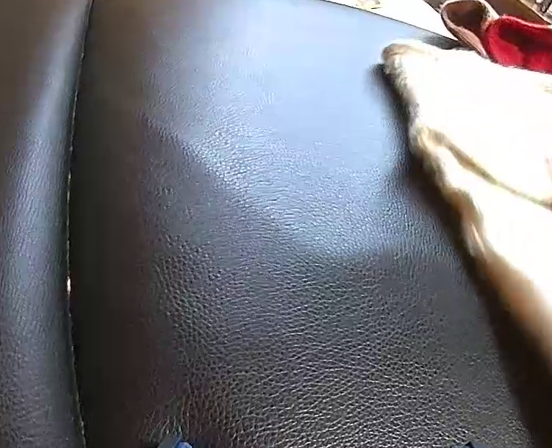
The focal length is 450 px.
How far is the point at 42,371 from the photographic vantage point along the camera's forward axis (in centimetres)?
11.7

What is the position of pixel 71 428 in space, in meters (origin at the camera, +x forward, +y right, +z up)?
(0.110, -0.060, -0.055)

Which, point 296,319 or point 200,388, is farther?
point 296,319

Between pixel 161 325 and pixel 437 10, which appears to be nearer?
pixel 161 325

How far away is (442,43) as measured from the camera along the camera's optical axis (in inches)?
16.84

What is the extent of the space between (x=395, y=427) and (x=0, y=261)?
148 mm

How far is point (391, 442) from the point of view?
5.11 inches

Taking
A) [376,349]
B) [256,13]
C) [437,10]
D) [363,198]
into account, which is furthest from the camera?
[437,10]

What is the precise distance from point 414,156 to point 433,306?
10.3 cm

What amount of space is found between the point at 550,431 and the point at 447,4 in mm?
448

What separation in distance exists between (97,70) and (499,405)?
0.835ft

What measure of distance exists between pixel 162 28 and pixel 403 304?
23.5cm

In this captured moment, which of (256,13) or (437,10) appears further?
(437,10)

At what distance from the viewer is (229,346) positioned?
0.462ft

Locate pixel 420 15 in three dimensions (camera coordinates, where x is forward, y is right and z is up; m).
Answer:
(0.725, 0.242, 0.388)

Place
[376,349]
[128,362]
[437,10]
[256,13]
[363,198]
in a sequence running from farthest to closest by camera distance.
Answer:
[437,10] → [256,13] → [363,198] → [376,349] → [128,362]

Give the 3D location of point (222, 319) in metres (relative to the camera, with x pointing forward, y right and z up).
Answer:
(0.147, -0.018, -0.031)

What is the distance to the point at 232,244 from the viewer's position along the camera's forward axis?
169 millimetres

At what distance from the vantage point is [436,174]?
229 mm

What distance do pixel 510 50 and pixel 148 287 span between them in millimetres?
437

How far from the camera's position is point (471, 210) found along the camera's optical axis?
0.206m

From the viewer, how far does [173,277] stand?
0.153m

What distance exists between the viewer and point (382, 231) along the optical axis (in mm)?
197
